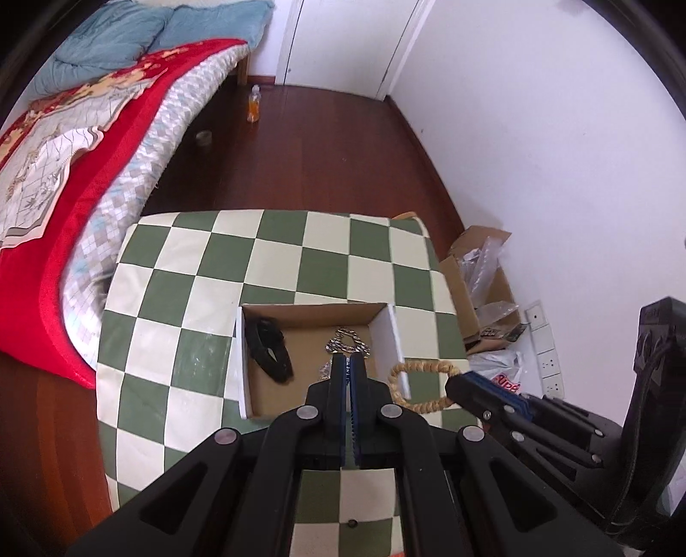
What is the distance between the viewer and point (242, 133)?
1.189 m

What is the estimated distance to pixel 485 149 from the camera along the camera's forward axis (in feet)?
3.126

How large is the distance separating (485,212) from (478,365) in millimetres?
672

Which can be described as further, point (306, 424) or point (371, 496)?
point (371, 496)

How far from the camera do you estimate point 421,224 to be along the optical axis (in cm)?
52.6

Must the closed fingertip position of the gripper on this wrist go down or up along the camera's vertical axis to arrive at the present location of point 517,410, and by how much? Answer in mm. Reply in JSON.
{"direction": "down", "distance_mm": 32}

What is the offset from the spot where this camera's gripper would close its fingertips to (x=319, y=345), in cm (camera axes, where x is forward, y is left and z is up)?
(21.7, 3.4, -3.9)

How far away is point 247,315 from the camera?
0.943 ft

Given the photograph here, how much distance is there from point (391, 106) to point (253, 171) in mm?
1478

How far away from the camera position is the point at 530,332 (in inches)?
30.74

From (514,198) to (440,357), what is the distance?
84.1 cm

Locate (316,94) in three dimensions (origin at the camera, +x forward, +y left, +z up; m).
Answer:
(1.636, 0.226, 1.534)

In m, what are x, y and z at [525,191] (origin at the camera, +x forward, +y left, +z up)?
(0.782, -0.693, 0.379)

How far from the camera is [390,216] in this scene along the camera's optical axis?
3.817 feet

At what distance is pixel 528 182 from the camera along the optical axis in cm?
76.1

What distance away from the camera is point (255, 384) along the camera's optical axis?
0.299 meters

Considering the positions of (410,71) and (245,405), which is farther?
(410,71)

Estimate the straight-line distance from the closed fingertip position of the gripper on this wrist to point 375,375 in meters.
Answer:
0.235

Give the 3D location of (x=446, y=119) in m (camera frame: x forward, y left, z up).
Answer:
(1.197, -0.581, 0.985)

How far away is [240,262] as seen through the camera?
37.1cm

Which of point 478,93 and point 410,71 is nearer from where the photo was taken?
point 478,93

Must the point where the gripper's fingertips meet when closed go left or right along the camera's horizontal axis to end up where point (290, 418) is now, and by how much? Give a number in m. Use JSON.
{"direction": "left", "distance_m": 0.017}

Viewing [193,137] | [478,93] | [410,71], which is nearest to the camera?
[478,93]

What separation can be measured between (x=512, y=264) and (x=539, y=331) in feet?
0.930

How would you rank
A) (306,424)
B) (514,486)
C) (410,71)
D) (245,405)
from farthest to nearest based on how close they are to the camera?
1. (410,71)
2. (245,405)
3. (306,424)
4. (514,486)

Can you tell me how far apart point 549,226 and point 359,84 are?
191.2cm

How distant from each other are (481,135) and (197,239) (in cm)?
124.6
